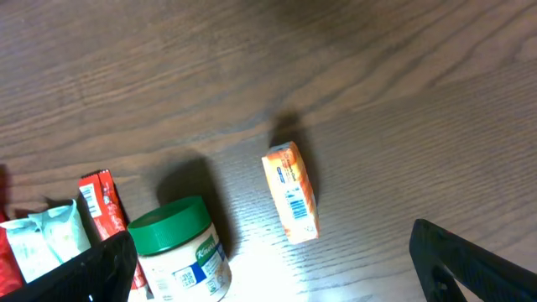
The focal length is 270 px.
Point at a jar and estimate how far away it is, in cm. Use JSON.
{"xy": [180, 252], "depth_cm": 20.9}
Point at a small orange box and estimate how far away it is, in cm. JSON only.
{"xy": [291, 193], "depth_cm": 20.8}
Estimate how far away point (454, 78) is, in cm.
24.1
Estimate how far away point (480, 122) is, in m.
0.243
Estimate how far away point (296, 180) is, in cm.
20.6
